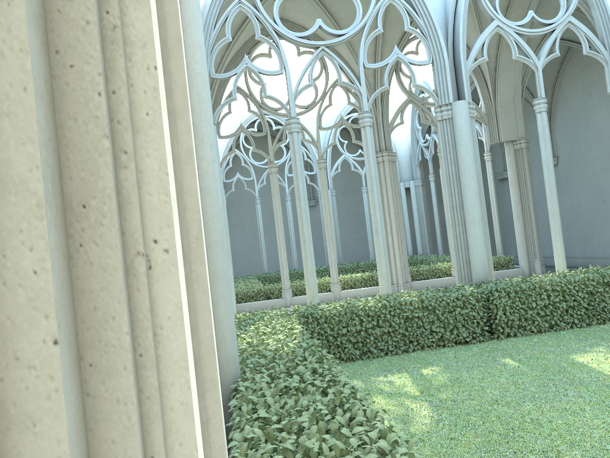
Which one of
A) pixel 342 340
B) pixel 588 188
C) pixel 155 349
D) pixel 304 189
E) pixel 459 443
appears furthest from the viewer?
pixel 588 188

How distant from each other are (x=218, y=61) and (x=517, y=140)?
8163mm

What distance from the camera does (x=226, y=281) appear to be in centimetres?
418

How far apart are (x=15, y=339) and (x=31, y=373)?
0.08 feet

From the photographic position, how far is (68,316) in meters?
0.38

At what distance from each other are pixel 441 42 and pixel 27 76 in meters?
9.80

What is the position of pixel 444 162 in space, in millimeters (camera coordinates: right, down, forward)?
(2474, -1182, 9397)

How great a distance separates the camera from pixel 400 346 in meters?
8.18

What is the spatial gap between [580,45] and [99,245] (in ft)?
61.8

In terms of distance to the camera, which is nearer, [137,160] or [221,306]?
[137,160]

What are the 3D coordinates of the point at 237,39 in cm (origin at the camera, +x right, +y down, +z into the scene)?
(-159, -450, 1254)

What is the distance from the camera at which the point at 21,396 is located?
35 cm

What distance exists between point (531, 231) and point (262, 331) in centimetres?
1026

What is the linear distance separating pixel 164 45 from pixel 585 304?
9.05 meters

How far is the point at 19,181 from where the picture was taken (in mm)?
354

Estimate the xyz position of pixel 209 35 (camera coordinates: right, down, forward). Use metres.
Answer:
(-1.59, -3.22, 8.81)

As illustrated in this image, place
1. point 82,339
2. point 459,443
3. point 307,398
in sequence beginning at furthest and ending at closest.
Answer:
point 459,443 > point 307,398 > point 82,339

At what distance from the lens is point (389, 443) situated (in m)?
2.72

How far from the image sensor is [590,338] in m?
7.63

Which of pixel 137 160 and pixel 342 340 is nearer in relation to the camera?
pixel 137 160

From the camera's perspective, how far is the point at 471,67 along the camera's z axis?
947cm

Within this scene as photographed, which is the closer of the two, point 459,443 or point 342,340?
point 459,443

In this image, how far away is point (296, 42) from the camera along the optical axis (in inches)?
356
